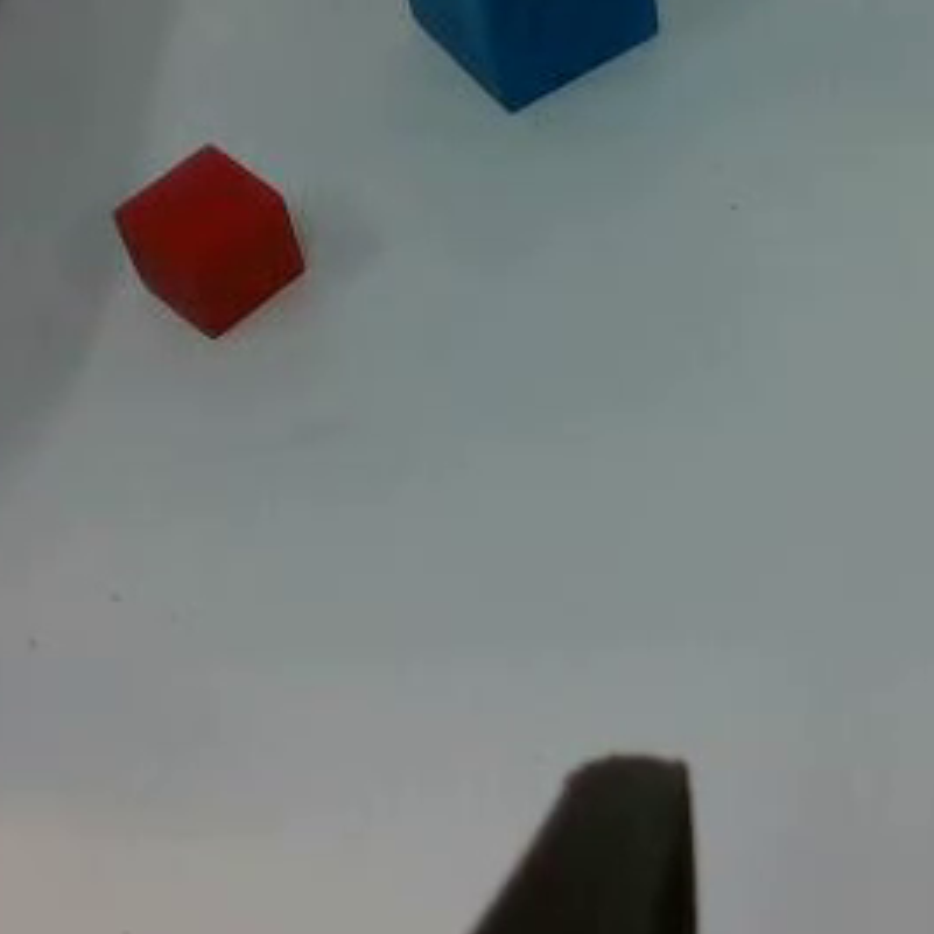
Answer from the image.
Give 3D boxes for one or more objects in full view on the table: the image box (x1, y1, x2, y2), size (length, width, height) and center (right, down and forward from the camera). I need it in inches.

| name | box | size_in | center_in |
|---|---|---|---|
| red cube | [115, 143, 304, 339] | [1.3, 1.1, 1.1] | [-2.3, -2.0, 20.6] |

